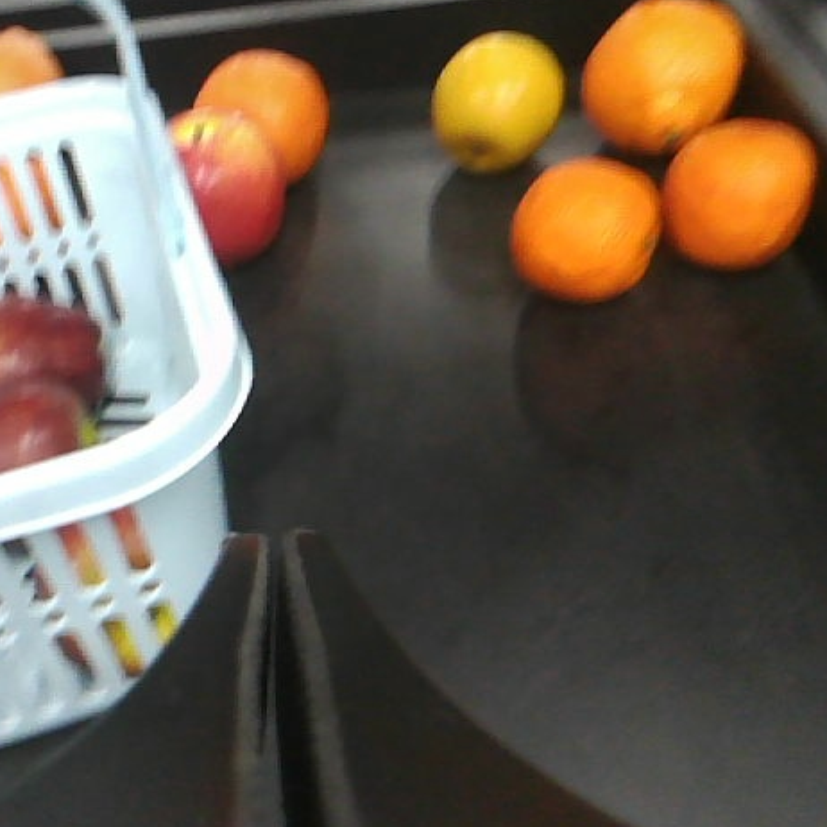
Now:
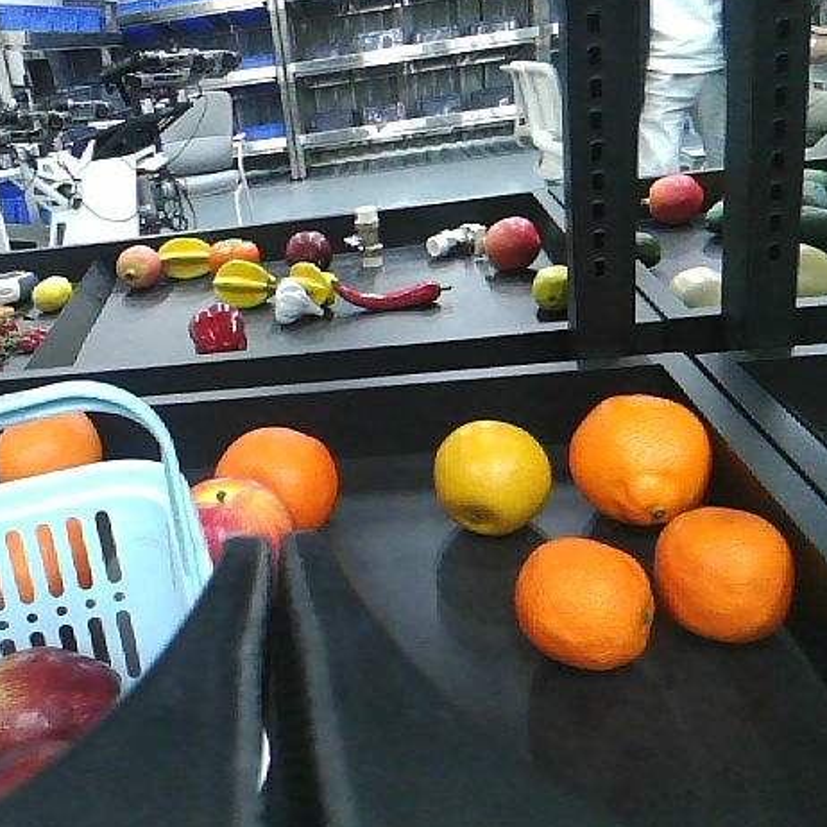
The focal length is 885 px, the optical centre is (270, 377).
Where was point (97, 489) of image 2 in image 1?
[57, 118]
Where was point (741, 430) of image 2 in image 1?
[783, 32]
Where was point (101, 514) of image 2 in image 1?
[64, 146]
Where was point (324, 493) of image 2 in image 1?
[312, 129]
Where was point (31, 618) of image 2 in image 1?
[1, 265]
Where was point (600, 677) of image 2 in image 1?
[592, 310]
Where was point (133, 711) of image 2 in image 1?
on the gripper
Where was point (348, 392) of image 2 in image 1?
[339, 14]
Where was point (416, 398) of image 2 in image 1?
[416, 18]
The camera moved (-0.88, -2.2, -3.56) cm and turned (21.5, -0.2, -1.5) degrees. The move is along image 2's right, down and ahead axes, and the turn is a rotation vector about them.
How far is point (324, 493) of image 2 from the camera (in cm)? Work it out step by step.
Same point in image 1: (312, 129)
Lens distortion: small
Without the rotation = (312, 129) rotated by (-21.5, 0.2, 1.5) degrees = (316, 469)
Parallax in y = 469 − 493 = -24 px
Pixels from centre = 469 − 377 = 92 px
Depth = (focal length × move down − pixels from centre × move ahead) / parallax = (885 × (-2.2) − 92 × (-3.56)) / (-24) = (-1947 − (-327.52)) / (-24) = -1619.48 / (-24) = 67.5 cm
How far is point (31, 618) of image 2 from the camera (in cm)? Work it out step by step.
Same point in image 1: (1, 265)
Lens distortion: small
Without the rotation = (1, 265) rotated by (-21.5, 0.2, 1.5) degrees = (-3, 595)
Parallax in x = -3 − 31 = -34 px
Pixels from centre = -3 − 270 = -273 px
Depth = (focal length × move right − pixels from centre × move ahead) / parallax = (885 × (-0.88) − (-273) × (-3.56)) / (-34) = (-778.8 − 971.88) / (-34) = -1750.68 / (-34) = 51.5 cm
